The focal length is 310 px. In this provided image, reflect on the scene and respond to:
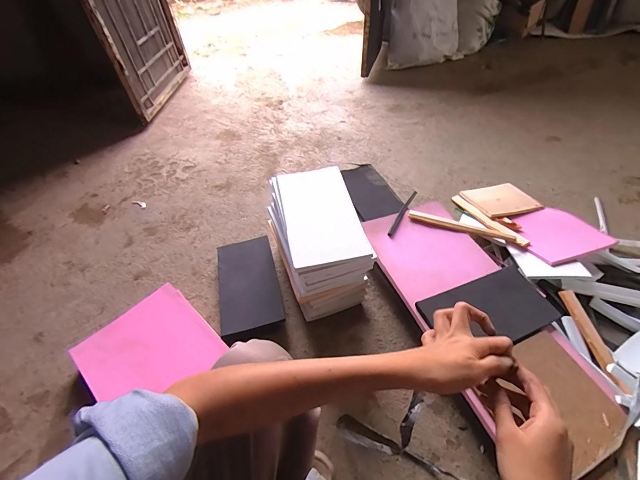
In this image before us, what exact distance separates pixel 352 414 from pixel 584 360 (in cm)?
50.2

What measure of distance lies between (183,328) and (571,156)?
1.463 m

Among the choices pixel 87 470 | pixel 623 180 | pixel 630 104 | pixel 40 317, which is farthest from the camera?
pixel 630 104

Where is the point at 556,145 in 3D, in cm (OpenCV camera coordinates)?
(93.8, -37.3, 123.0)

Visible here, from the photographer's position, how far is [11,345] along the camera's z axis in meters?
0.763

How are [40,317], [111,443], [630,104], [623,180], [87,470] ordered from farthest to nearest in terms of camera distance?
[630,104] > [623,180] > [40,317] > [111,443] > [87,470]

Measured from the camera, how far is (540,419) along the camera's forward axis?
25.8 cm

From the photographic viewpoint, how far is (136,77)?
1.379m

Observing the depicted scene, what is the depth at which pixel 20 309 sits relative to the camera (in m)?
0.841

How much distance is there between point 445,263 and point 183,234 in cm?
79.5

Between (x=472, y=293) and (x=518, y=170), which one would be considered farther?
(x=518, y=170)

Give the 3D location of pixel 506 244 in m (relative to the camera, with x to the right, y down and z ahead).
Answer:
(0.517, 0.012, 0.860)

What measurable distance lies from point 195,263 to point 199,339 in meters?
0.246

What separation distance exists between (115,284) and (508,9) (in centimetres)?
252.0

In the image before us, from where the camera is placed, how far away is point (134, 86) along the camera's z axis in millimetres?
1345

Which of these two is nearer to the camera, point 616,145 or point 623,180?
point 623,180

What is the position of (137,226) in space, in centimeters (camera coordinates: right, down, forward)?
(-61.2, -4.6, 104.1)

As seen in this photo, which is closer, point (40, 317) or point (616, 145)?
point (40, 317)

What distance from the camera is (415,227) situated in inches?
34.08

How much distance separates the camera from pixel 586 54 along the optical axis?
1824 mm

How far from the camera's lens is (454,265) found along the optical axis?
766 mm

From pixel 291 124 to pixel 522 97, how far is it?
3.900 ft

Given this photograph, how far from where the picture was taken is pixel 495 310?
2.190 ft
